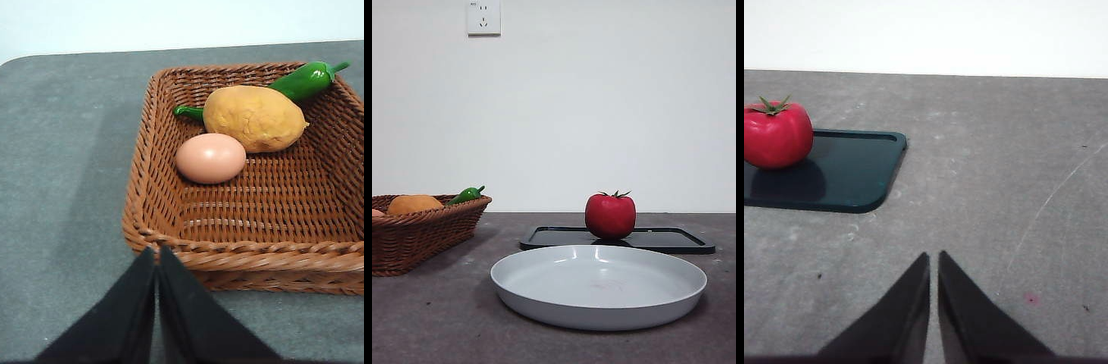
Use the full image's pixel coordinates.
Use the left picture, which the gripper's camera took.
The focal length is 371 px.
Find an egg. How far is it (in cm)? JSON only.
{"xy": [210, 157], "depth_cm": 30.3}
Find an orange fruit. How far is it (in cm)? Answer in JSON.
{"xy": [254, 116], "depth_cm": 32.6}
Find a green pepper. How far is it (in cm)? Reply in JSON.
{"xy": [307, 80], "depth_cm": 36.7}
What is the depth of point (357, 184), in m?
0.29
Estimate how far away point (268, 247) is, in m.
0.19
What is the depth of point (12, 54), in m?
0.71
